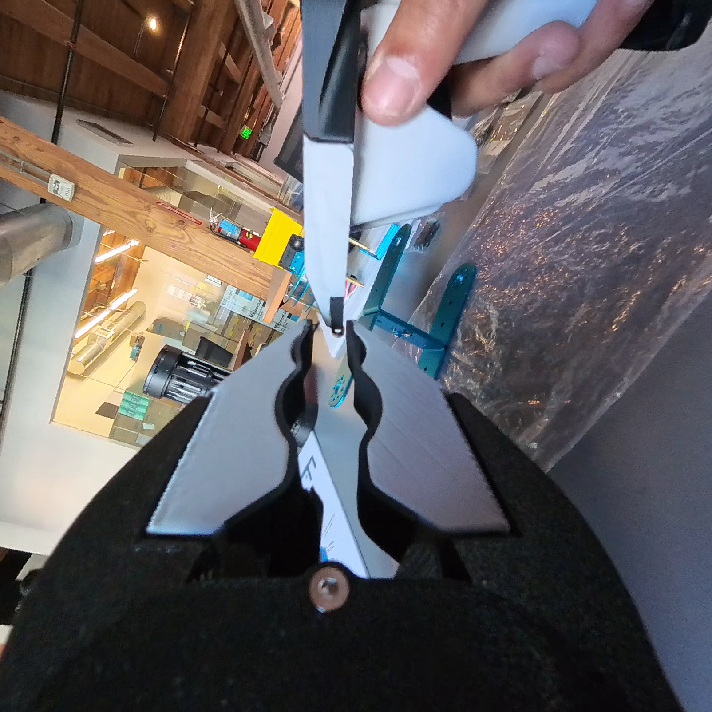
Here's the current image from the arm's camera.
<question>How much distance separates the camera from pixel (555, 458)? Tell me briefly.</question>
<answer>Maybe 146 millimeters.</answer>
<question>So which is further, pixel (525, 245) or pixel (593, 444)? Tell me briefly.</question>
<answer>Pixel (525, 245) is the more distant one.</answer>
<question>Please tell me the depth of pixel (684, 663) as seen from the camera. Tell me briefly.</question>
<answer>Close to 96 millimeters.</answer>
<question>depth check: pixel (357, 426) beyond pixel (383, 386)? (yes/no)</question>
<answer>yes</answer>
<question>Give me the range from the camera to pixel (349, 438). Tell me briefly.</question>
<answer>It's about 313 millimeters away.</answer>
